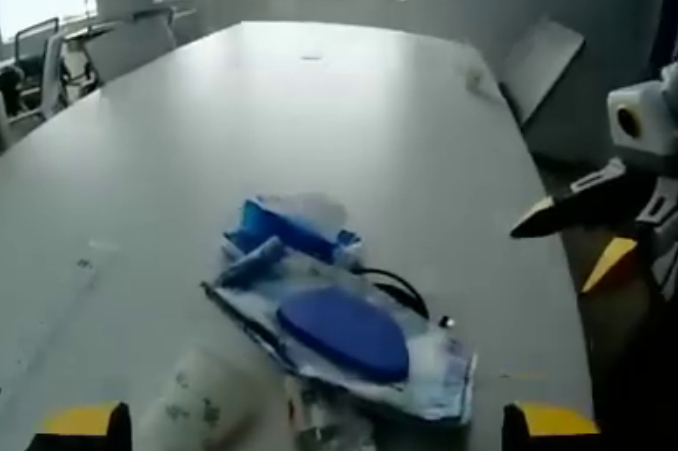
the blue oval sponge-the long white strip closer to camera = blue oval sponge
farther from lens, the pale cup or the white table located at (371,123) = white table
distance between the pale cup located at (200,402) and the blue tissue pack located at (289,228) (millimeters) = 226
